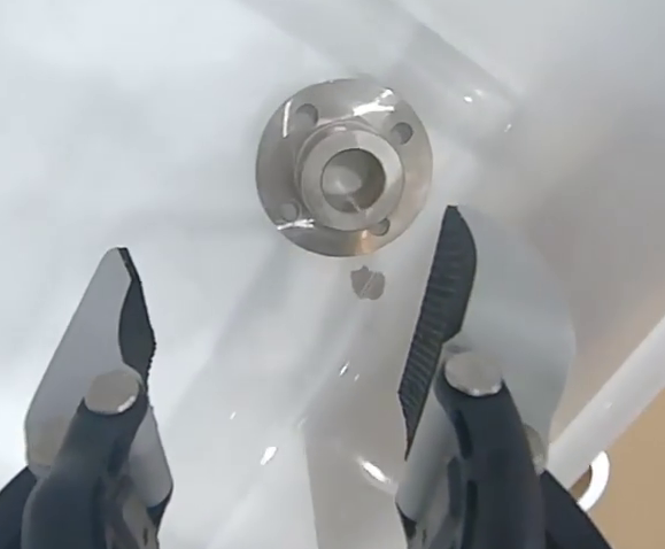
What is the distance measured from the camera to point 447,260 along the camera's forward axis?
0.351 ft

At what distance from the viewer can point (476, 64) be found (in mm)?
177

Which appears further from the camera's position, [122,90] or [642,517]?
[642,517]

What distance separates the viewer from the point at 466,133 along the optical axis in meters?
0.186

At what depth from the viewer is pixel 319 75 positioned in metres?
0.173

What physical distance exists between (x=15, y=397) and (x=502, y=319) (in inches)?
7.66

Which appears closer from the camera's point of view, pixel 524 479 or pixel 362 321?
pixel 524 479

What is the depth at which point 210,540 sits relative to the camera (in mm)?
246

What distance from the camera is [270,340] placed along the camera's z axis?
0.693 feet

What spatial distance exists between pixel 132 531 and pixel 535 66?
0.174 m

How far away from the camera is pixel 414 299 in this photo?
0.201 meters

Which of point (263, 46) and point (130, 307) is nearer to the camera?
point (130, 307)

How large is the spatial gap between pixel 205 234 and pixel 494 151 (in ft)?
0.345

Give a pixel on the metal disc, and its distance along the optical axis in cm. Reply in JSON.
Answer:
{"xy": [343, 180], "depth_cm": 17.3}

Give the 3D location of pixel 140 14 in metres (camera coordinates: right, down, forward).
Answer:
(-0.059, -0.079, 0.159)

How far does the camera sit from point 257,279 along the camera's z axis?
0.658ft

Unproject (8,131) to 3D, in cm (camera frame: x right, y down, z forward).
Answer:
(-10.5, -4.5, 16.9)

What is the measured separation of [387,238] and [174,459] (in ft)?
0.418
